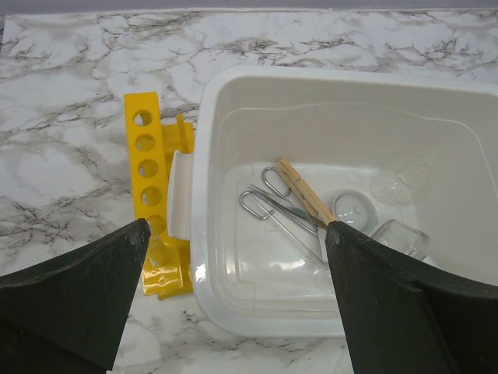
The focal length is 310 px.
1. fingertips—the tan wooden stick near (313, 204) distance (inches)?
10.9 inches
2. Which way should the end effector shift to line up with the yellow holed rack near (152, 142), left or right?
left
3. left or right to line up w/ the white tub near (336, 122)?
right
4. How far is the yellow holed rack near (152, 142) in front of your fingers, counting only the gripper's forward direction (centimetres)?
18.3 centimetres
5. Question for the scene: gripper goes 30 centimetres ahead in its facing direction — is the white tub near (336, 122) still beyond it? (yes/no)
no
